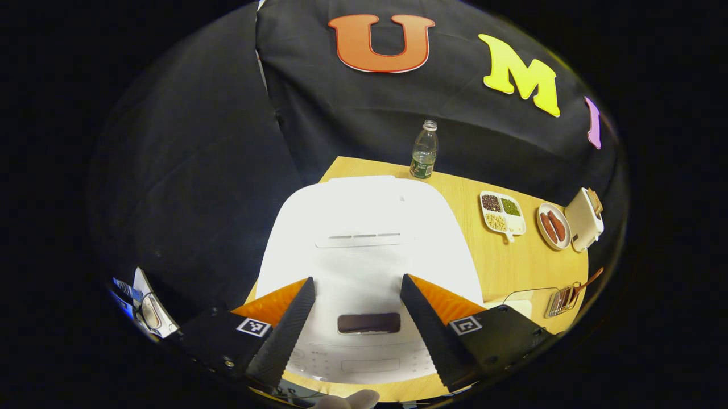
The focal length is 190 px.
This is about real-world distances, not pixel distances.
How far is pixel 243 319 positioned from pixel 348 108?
1.647ft

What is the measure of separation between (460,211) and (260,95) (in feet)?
2.12

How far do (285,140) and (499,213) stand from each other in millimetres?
650

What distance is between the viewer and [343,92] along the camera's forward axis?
37.3 cm

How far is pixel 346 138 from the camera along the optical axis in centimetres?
48.4

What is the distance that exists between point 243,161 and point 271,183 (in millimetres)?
148

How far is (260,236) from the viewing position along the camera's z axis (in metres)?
0.63

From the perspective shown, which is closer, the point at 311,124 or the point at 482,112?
the point at 482,112

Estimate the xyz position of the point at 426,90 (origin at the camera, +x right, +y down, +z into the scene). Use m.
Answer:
(0.149, -0.315, 0.328)

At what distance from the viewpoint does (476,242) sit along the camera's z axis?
0.28 metres

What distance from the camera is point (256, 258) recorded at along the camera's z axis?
25.42 inches

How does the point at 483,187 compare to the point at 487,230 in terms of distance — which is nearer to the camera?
the point at 487,230

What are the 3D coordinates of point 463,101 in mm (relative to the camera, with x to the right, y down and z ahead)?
(245, -293, 319)

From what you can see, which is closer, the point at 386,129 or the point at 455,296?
the point at 455,296

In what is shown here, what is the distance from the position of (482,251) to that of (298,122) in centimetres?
59.0

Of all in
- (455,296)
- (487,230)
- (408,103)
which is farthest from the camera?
(408,103)

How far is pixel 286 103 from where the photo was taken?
41.3cm

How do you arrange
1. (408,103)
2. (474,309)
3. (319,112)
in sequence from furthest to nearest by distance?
(319,112)
(408,103)
(474,309)

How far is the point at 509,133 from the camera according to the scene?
33.6 cm

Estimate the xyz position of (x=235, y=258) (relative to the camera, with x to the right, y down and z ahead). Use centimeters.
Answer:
(-48.9, 22.3, 54.3)

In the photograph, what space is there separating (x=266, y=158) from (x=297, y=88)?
0.28 metres

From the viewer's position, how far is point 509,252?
0.841 feet

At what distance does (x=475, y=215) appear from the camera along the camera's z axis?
32.4 cm
